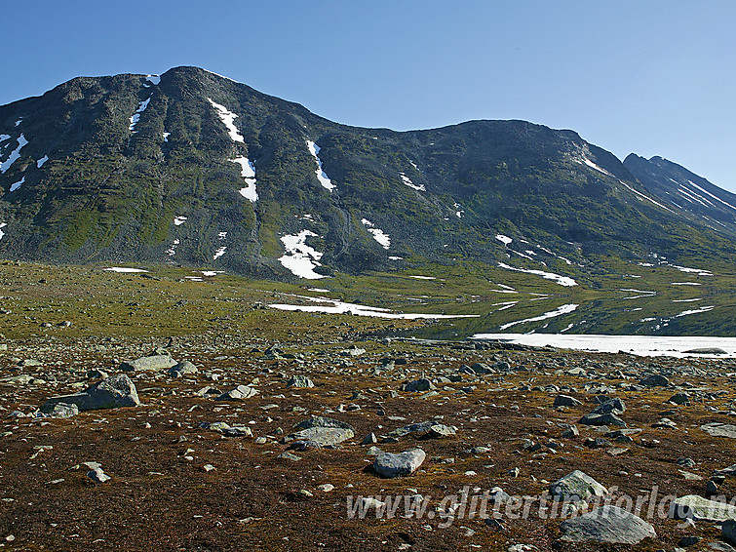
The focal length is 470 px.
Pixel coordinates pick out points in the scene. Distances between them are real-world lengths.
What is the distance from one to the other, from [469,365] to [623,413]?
1859 cm

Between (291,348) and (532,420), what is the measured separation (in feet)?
99.6

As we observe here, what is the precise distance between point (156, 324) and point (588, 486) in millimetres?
57336

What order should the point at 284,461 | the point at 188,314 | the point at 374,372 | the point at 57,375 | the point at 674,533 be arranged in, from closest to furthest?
the point at 674,533 → the point at 284,461 → the point at 57,375 → the point at 374,372 → the point at 188,314

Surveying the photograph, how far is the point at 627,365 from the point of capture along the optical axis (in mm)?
40086

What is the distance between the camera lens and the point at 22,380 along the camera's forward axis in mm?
23867

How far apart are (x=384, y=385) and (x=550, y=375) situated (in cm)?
1401

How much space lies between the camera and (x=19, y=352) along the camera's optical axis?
34.7 metres

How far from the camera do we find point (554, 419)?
766 inches

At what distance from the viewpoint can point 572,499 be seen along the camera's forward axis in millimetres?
10563

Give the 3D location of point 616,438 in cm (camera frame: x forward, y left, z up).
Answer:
(1623, -874, -572)

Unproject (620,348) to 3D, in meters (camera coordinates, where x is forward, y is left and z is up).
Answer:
(52.93, -28.93, -8.38)

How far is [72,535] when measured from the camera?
9.11 m

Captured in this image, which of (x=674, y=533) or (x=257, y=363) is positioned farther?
(x=257, y=363)

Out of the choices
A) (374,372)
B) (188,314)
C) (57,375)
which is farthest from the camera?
(188,314)

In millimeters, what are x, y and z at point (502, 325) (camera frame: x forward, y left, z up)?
(77620, -22539, -8323)

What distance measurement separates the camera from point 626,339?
60.1m

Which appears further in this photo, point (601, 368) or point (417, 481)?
point (601, 368)

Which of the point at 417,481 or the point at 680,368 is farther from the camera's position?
the point at 680,368

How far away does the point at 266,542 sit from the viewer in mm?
8897

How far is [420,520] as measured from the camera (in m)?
9.85

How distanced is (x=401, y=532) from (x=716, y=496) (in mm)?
7774

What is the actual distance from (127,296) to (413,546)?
258 feet
